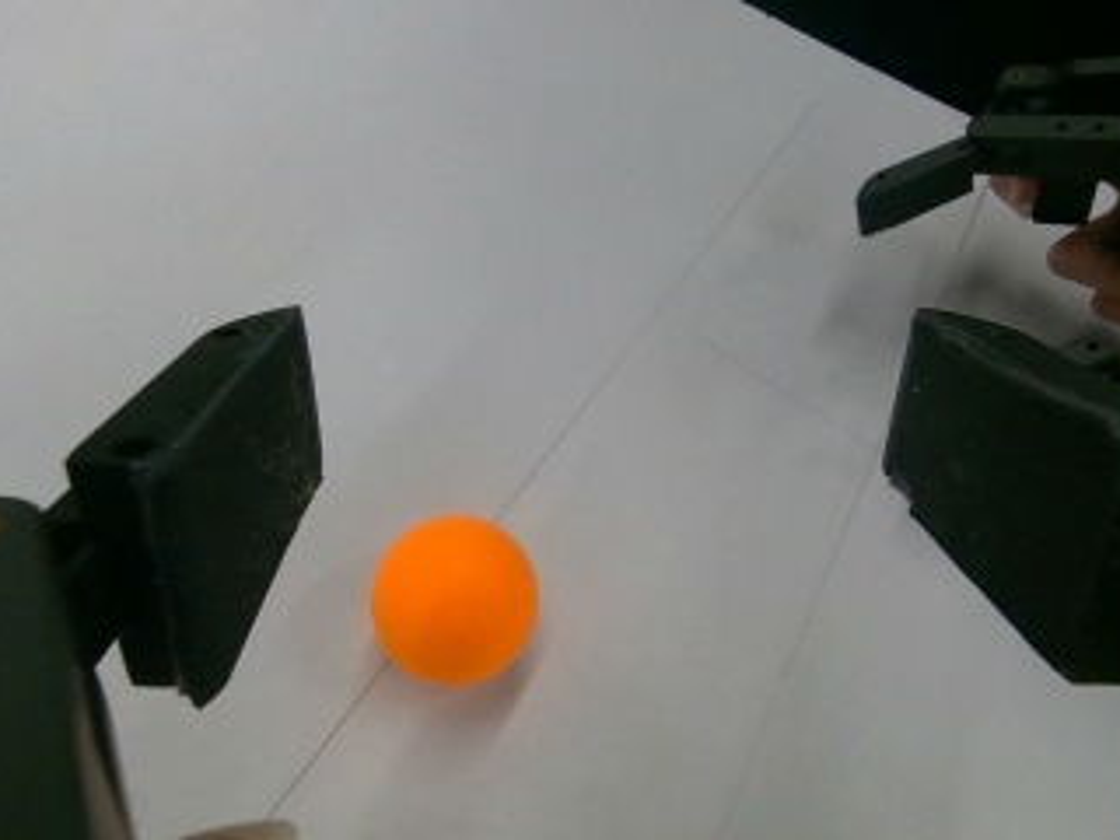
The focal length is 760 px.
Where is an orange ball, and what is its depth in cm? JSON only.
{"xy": [456, 600], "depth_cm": 16.7}
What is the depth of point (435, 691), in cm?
19.0
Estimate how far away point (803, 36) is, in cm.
41.9
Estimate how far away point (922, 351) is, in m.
0.096
